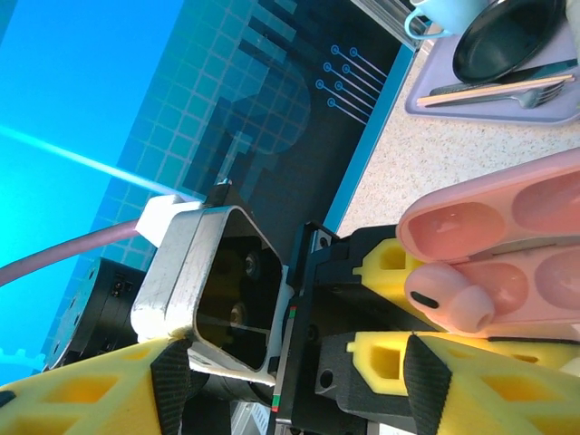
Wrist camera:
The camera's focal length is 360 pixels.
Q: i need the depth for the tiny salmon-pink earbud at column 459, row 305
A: Approximately 9.1 cm
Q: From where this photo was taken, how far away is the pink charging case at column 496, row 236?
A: Approximately 9.4 cm
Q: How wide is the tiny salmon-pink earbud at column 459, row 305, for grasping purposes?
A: Approximately 1.5 cm
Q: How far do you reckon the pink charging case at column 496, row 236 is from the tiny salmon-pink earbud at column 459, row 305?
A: Approximately 2.1 cm
